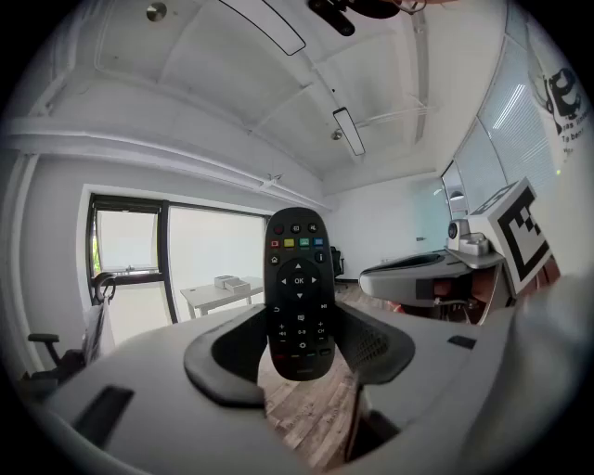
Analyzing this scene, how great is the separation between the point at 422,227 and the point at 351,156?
2.342m

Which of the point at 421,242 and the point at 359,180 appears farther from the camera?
the point at 359,180

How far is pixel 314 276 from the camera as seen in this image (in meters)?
0.092

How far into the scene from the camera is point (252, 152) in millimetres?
1972

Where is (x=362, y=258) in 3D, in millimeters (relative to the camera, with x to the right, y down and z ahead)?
(1611, 548, 3291)

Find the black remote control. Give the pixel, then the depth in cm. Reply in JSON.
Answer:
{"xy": [297, 291], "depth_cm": 8.9}

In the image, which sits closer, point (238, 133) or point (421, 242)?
point (238, 133)

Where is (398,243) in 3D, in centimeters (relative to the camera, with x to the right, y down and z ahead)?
(231.2, 16.2, 281.1)

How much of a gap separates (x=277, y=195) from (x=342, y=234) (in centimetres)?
214.7

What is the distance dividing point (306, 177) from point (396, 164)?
2.307 meters

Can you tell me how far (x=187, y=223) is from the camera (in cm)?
154.4

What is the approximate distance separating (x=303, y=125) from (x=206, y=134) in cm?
169.7

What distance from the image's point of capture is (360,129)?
2.358 meters

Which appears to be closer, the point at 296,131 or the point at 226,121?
the point at 226,121

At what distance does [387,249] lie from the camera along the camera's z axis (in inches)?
116.28

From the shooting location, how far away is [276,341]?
8.4 cm

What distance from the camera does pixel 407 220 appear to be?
2.703 m

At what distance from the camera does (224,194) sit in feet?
5.512
